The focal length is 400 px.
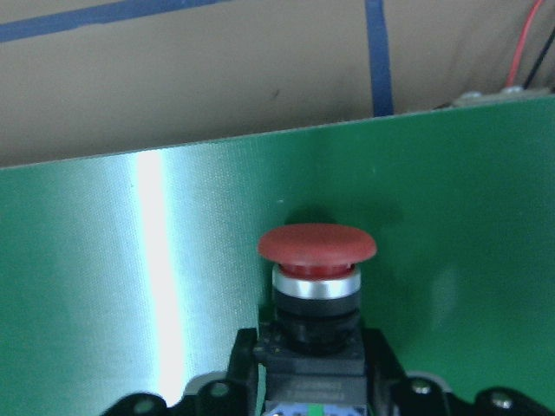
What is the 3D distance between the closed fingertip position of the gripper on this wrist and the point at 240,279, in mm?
40

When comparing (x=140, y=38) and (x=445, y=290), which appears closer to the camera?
(x=445, y=290)

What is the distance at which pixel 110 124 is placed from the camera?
0.233m

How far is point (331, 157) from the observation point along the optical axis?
15.2cm

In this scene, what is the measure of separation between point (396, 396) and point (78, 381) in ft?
0.457

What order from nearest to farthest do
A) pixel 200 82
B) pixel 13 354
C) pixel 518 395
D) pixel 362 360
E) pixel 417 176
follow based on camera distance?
pixel 518 395, pixel 362 360, pixel 417 176, pixel 13 354, pixel 200 82

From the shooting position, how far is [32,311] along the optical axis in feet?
0.578

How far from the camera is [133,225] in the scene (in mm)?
165

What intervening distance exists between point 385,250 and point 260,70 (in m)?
0.123

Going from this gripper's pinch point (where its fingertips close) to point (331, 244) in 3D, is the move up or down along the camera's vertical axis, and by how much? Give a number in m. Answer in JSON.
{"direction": "up", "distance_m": 0.046}

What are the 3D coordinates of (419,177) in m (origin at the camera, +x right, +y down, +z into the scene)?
(0.052, -0.011, 0.150)

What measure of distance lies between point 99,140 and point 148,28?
0.229ft

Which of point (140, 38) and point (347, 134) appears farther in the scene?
point (140, 38)

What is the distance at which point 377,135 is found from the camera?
0.149m

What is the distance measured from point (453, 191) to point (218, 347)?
0.111m

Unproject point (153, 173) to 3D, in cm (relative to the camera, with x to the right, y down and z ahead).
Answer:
(-5.0, -1.4, 16.1)

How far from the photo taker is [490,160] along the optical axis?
146mm

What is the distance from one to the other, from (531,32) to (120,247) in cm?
22.2

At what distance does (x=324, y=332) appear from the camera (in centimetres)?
13.1

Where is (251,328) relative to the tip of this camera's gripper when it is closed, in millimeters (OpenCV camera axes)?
(-23, -9, 4)

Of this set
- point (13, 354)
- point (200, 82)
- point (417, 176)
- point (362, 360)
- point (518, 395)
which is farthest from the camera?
point (200, 82)

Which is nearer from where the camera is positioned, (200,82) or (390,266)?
(390,266)

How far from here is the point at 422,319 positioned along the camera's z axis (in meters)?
0.156

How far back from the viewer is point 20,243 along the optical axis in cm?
17.3

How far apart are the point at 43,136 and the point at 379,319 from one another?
21.4 centimetres

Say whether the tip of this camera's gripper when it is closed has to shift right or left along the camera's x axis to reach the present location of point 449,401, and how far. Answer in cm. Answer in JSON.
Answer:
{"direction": "right", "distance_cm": 3.6}

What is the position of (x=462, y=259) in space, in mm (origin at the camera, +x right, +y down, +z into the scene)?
(69, 19, 152)
